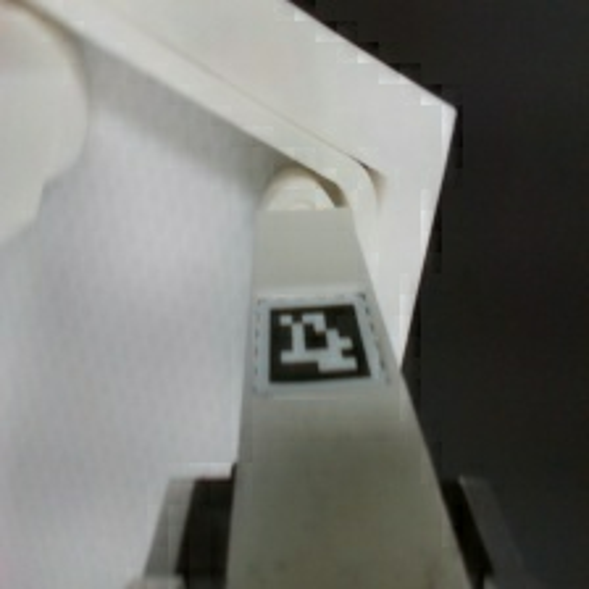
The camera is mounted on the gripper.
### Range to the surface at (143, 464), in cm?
That's 18.8 cm.

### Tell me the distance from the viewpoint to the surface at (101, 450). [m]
Looks like 0.185 m.

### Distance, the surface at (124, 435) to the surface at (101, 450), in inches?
Somewhere around 0.4 in.

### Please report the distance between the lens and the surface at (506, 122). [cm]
18.4 cm, roughly.

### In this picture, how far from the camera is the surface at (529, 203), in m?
0.190 m.

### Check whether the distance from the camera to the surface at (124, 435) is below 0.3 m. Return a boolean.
true

